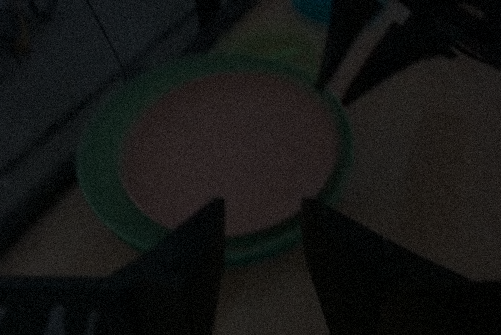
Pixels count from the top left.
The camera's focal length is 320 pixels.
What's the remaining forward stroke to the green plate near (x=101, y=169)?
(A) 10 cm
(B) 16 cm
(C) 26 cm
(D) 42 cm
B
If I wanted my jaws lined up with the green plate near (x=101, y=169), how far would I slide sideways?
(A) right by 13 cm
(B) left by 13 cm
B
